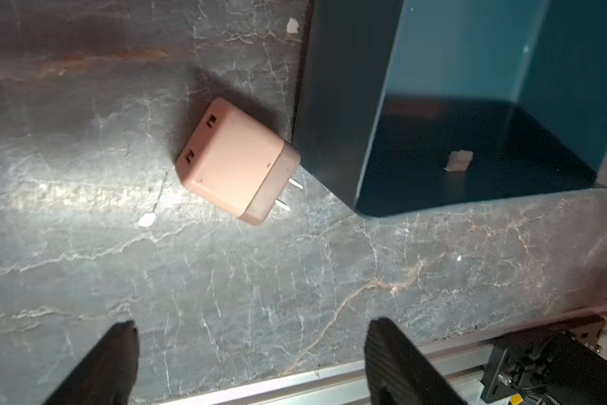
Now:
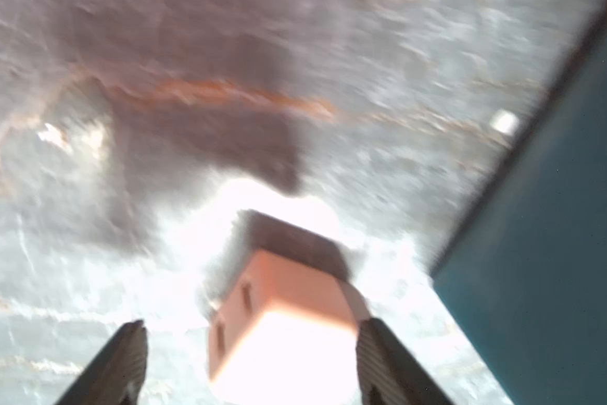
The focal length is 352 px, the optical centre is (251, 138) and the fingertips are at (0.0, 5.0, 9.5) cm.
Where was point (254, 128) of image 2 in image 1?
[117, 79]
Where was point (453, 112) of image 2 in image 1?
[252, 29]
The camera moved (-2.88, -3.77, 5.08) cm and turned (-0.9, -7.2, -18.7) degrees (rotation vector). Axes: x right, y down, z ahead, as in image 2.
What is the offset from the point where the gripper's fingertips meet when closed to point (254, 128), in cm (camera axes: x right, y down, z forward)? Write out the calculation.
Match in image 1: (117, 79)
Lens distortion: small
Without the rotation = (117, 79) rotated by (0.9, 7.2, 18.7) degrees = (190, 44)
Parallax in y = 44 - 128 = -84 px
Pixels from centre = 44 - 138 = -94 px
Depth = (focal length × move down - pixels from centre × move ahead) / parallax = (352 × (-3.77) - (-94) × 5.08) / (-84) = (-1327.04 - (-477.52)) / (-84) = -849.52 / (-84) = 10.1 cm
Right of the camera = (x - centre x) × depth / focal length = (254 - 251) × 10.1 / 352 = 0.1 cm
Down from the camera = (y - centre y) × depth / focal length = (128 - 138) × 10.1 / 352 = -0.3 cm
From the fingertips = (right, down, depth) - fingertips = (0.1, -0.3, 10.1) - (0.0, 5.0, 9.5) = (0.1, -5.3, 0.6) cm
Between the fingers? no
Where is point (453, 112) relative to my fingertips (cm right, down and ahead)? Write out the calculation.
Match in image 1: (252, 29)
Lens distortion: small
Without the rotation = (252, 29) rotated by (0.9, 7.2, 18.7) degrees = (332, 35)
Parallax in x = 332 - 453 = -121 px
Pixels from centre = 332 - 251 = 81 px
Depth = (focal length × move right - pixels from centre × move ahead) / parallax = (352 × (-2.88) - 81 × 5.08) / (-121) = (-1013.76 - 411.48) / (-121) = -1425.24 / (-121) = 11.8 cm
Right of the camera = (x - centre x) × depth / focal length = (453 - 251) × 11.8 / 352 = 6.8 cm
Down from the camera = (y - centre y) × depth / focal length = (112 - 138) × 11.8 / 352 = -0.9 cm
From the fingertips = (right, down, depth) - fingertips = (6.8, -0.9, 11.8) - (0.0, 5.0, 9.5) = (6.8, -5.9, 2.3) cm
Between the fingers? no
